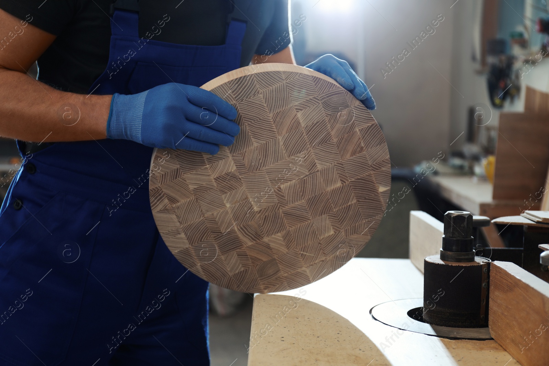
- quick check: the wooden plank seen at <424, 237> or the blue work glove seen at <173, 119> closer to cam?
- The blue work glove
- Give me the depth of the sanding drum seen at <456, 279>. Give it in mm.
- 889 mm
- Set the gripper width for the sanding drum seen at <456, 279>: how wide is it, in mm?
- 83 mm
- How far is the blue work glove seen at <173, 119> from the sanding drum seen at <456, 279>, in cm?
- 43.8 cm
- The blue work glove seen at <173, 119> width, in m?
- 0.090 m
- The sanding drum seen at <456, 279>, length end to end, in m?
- 0.152 m
